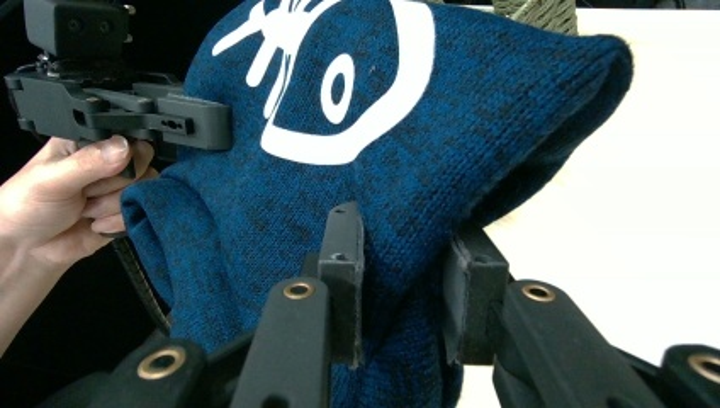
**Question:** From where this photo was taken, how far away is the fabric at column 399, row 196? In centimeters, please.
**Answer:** ~8.2 centimeters

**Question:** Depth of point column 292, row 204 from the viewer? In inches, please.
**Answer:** ~5.1 inches

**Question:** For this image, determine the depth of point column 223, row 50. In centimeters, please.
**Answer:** ~20.1 centimeters

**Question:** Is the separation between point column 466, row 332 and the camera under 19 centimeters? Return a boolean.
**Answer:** True

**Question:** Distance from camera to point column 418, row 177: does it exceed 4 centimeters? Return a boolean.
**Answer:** True

